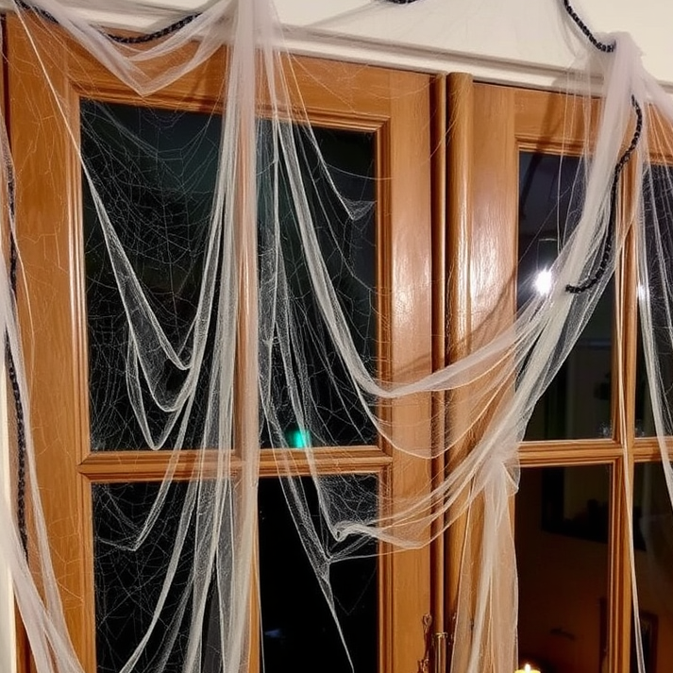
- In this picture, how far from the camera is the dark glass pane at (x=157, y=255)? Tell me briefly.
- Close to 233 cm.
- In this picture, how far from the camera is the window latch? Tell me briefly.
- Close to 259 cm.
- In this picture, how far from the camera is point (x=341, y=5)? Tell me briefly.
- Close to 238 cm.
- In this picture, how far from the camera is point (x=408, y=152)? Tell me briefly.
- Close to 248 cm.
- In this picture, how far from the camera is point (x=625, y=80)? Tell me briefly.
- Close to 256 cm.
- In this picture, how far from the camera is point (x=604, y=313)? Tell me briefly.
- Close to 266 cm.
